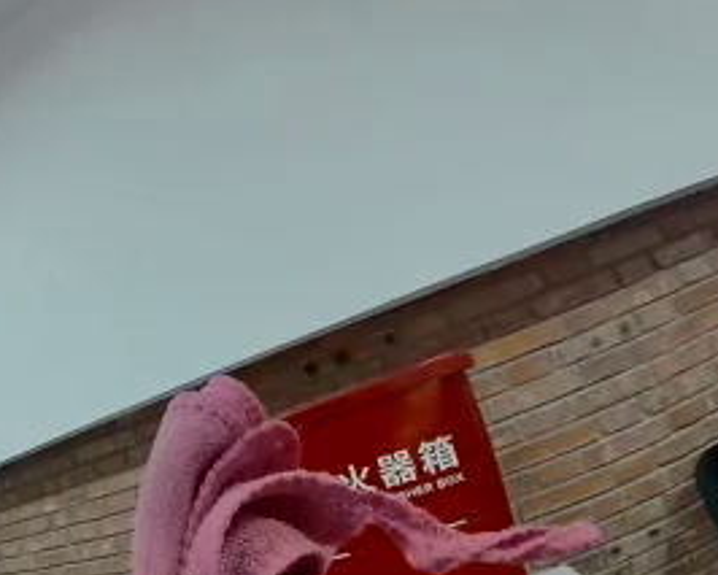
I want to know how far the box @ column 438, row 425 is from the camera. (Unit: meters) Its depth is about 0.565 m.
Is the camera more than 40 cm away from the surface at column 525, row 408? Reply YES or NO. YES
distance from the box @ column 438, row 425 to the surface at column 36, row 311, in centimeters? roughly 104.2 cm
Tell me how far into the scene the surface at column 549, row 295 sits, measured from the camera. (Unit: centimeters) 103.0 cm, roughly.
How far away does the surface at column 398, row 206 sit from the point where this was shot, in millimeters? 928 mm or so.
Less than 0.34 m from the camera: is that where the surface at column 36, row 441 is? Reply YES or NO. NO
